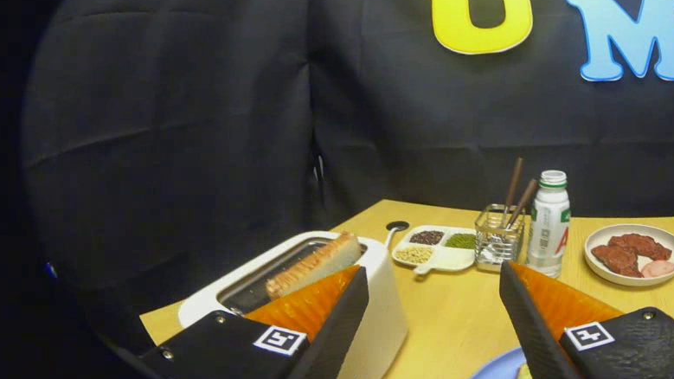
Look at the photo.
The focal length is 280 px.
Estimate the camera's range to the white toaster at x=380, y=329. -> About 9.9 in.
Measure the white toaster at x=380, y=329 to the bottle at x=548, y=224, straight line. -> Close to 10.7 in.
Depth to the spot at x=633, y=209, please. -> It's roughly 15.9 in from the lens.
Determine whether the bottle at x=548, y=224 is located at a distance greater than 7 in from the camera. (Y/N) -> Y
